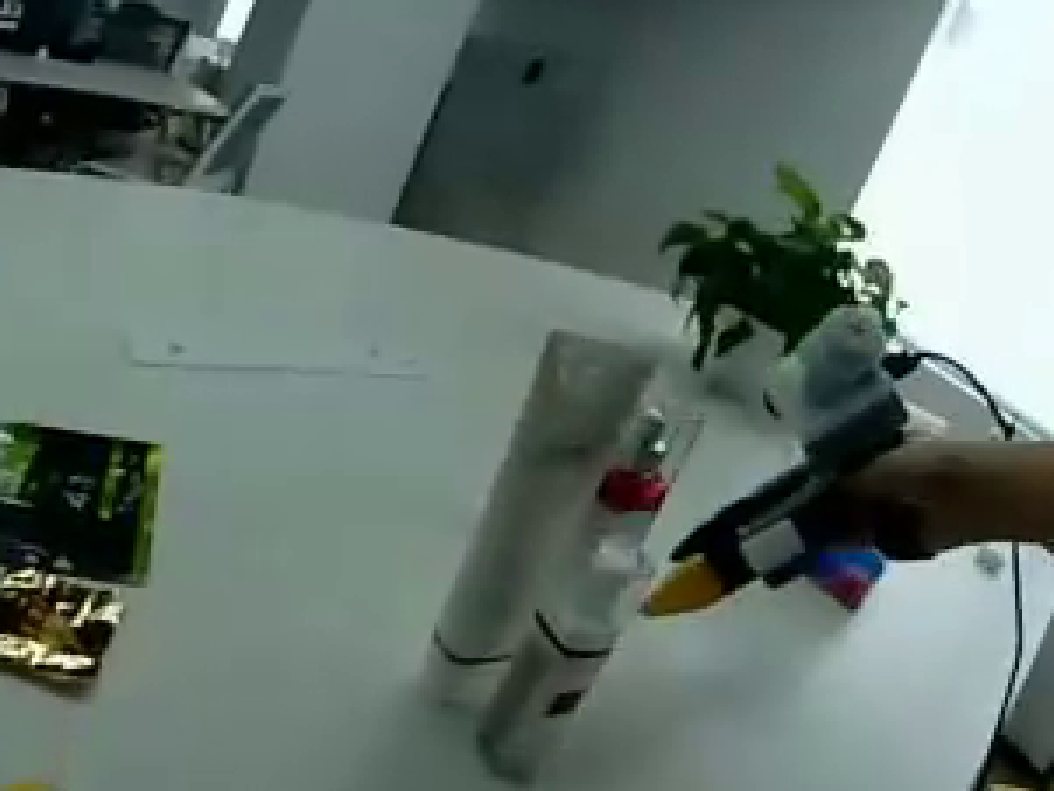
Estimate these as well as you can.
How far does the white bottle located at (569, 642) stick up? About 120 millimeters
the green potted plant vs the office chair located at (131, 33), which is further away The office chair
